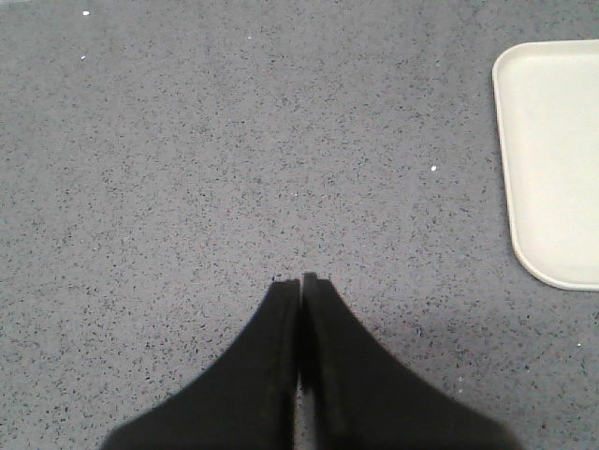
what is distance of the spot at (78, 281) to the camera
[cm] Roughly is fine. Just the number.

37

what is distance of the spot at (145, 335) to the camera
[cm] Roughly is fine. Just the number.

34

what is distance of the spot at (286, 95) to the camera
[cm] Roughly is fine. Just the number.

43

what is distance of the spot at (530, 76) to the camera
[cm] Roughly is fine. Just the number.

39

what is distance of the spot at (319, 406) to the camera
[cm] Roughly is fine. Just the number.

8

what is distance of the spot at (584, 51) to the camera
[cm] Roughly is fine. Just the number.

39

